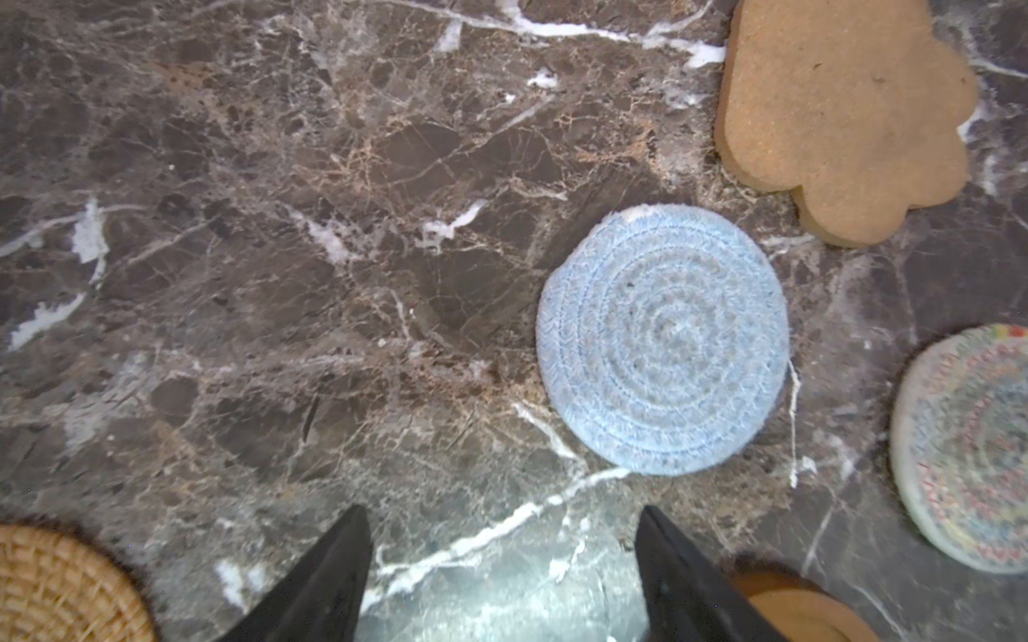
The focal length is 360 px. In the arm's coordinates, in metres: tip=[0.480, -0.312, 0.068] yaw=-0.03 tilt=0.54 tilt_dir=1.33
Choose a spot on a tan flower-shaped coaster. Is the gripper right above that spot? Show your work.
Tan flower-shaped coaster: at (847, 97)
Where the gripper would land: (480, 464)
Gap right in the picture ≈ 0.162 m
Gap up in the picture ≈ 0.147 m
Picture right, in the arm's axes = (cos(yaw), sin(yaw)) = (cos(-0.03), sin(-0.03)) = (1.000, -0.030)
Picture up, in the arm's axes = (-sin(yaw), cos(yaw)) = (0.030, 1.000)
Move = gap right × picture right + gap up × picture up = 0.162 × (1.000, -0.030) + 0.147 × (0.030, 1.000) = (0.166, 0.142) m
Target = tip + move = (0.480, -0.312) + (0.166, 0.142) = (0.646, -0.170) m
Distance to move = √(0.166² + 0.142²) = 0.218 m
Lined up (within 0.02 m)? 0.218 ≥ 0.02, so no
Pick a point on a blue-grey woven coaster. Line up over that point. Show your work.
Blue-grey woven coaster: at (662, 324)
Where the gripper would land: (480, 464)
Gap right in the picture ≈ 0.073 m
Gap up in the picture ≈ 0.052 m
Picture right, in the arm's axes = (cos(yaw), sin(yaw)) = (cos(-0.03), sin(-0.03)) = (1.000, -0.030)
Picture up, in the arm's axes = (-sin(yaw), cos(yaw)) = (0.030, 1.000)
Move = gap right × picture right + gap up × picture up = 0.073 × (1.000, -0.030) + 0.052 × (0.030, 1.000) = (0.075, 0.050) m
Target = tip + move = (0.480, -0.312) + (0.075, 0.050) = (0.555, -0.262) m
Distance to move = √(0.075² + 0.050²) = 0.090 m
Lined up before moving (within 0.02 m)? 0.090 ≥ 0.02, so no
